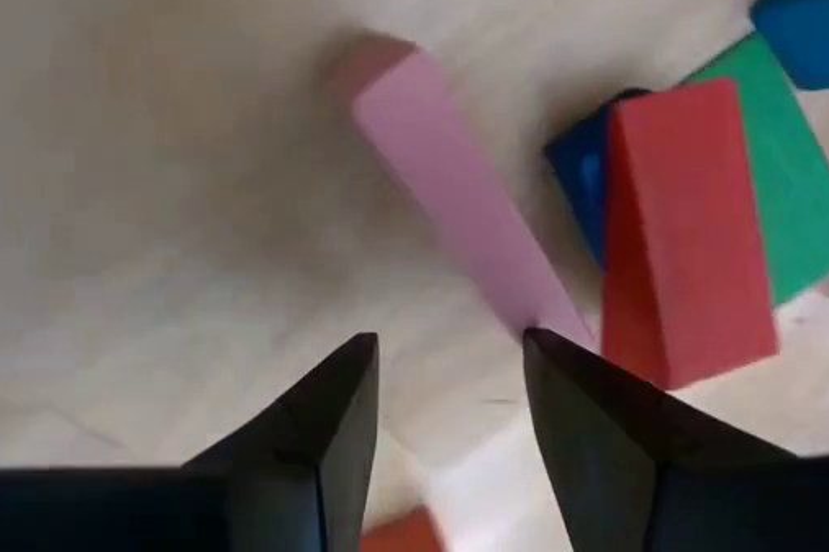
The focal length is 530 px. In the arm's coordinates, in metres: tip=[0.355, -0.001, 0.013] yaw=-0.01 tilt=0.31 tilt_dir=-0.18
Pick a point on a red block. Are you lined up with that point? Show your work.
Red block: at (690, 330)
Where the gripper would land: (413, 306)
Gap right in the picture ~ 0.048 m
Gap up in the picture ~ 0.004 m
Picture right, in the arm's axes = (cos(yaw), sin(yaw)) = (cos(-0.01), sin(-0.01)) = (1.000, -0.010)
Picture up, in the arm's axes = (-sin(yaw), cos(yaw)) = (0.010, 1.000)
Move = gap right * picture right + gap up * picture up = 0.048 * (1.000, -0.010) + 0.004 * (0.010, 1.000) = (0.048, 0.004) m
Goal = tip + move = (0.355, -0.001) + (0.048, 0.004) = (0.403, 0.003) m
Distance to move = sqrt(0.048**2 + 0.004**2) = 0.048 m
Lined up (within 0.02 m)? 0.048 >= 0.02, so no
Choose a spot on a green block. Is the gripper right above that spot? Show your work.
Green block: at (813, 233)
Where the gripper would land: (413, 306)
Gap right in the picture ~ 0.089 m
Gap up in the picture ~ 0.018 m
Picture right, in the arm's axes = (cos(yaw), sin(yaw)) = (cos(-0.01), sin(-0.01)) = (1.000, -0.010)
Picture up, in the arm's axes = (-sin(yaw), cos(yaw)) = (0.010, 1.000)
Move = gap right * picture right + gap up * picture up = 0.089 * (1.000, -0.010) + 0.018 * (0.010, 1.000) = (0.089, 0.017) m
Goal = tip + move = (0.355, -0.001) + (0.089, 0.017) = (0.444, 0.016) m
Distance to move = sqrt(0.089**2 + 0.017**2) = 0.091 m
Lined up (within 0.02 m)? 0.091 >= 0.02, so no
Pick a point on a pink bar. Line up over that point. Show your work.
Pink bar: at (392, 85)
Where the gripper would land: (413, 306)
Gap right in the picture ~ -0.011 m
Gap up in the picture ~ 0.052 m
Picture right, in the arm's axes = (cos(yaw), sin(yaw)) = (cos(-0.01), sin(-0.01)) = (1.000, -0.010)
Picture up, in the arm's axes = (-sin(yaw), cos(yaw)) = (0.010, 1.000)
Move = gap right * picture right + gap up * picture up = -0.011 * (1.000, -0.010) + 0.052 * (0.010, 1.000) = (-0.010, 0.052) m
Goal = tip + move = (0.355, -0.001) + (-0.010, 0.052) = (0.345, 0.051) m
Distance to move = sqrt((-0.010)**2 + 0.052**2) = 0.053 m
Lined up before the move (within 0.02 m)? 0.053 >= 0.02, so no
